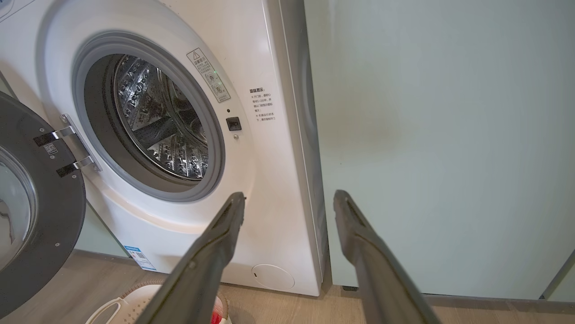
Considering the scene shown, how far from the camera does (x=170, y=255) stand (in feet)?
2.064

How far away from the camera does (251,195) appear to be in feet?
1.386

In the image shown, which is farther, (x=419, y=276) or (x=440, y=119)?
(x=419, y=276)

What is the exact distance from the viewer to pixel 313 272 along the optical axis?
0.508 m

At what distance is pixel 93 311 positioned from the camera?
67.0 centimetres

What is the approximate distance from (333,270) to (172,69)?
50.0cm

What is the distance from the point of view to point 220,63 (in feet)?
0.993

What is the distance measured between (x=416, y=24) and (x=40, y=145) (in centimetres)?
67.9

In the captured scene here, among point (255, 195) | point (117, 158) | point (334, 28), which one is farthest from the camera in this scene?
point (117, 158)

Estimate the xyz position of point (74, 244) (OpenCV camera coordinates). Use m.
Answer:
(-0.497, 0.187, 0.498)

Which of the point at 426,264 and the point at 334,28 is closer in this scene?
the point at 334,28

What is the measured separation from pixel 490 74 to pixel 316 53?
206 mm

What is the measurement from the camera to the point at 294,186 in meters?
0.388

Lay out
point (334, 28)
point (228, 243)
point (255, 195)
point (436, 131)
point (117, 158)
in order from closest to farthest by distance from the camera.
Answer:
point (228, 243)
point (334, 28)
point (436, 131)
point (255, 195)
point (117, 158)

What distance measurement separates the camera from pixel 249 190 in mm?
427

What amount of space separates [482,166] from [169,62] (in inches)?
19.22

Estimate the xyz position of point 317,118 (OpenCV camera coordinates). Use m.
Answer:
(0.045, -0.066, 0.319)

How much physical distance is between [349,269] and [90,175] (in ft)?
2.140

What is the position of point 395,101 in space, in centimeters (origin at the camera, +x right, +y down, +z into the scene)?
(14.3, -8.2, 28.6)

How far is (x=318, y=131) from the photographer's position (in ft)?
1.082

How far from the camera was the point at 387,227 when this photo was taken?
1.305 ft

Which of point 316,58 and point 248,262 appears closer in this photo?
point 316,58

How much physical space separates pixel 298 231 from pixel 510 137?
1.182 ft
